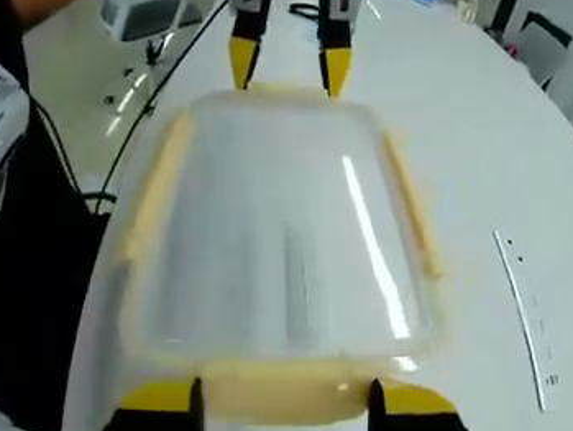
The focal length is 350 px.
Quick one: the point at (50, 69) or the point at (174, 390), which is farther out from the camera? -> the point at (50, 69)
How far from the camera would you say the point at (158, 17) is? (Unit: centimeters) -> 143.7 centimeters
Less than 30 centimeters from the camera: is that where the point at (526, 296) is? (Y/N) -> N
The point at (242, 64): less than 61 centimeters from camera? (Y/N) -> Y
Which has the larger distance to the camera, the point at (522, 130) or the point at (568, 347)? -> the point at (522, 130)
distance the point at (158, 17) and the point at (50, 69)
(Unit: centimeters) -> 136.0 centimeters
